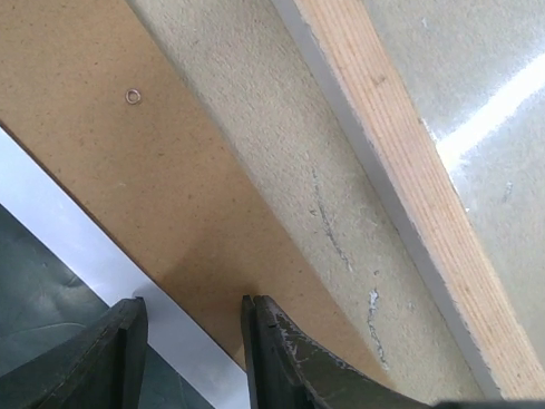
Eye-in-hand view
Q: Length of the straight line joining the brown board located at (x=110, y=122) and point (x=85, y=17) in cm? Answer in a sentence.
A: My estimate is 2.8 cm.
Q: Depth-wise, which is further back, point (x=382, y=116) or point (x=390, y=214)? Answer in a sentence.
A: It would be point (x=390, y=214).
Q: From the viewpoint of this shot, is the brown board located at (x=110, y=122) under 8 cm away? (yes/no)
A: No.
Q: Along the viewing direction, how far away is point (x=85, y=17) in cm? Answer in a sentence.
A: That's 12.7 cm.
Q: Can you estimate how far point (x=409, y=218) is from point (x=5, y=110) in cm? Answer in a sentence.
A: It comes to 11.7 cm.
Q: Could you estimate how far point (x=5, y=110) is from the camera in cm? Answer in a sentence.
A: I'd say 12.8 cm.
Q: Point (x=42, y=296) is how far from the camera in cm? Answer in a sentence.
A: Point (x=42, y=296) sits about 14.0 cm away.
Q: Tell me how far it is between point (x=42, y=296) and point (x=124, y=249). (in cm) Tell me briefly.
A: About 3.0 cm.
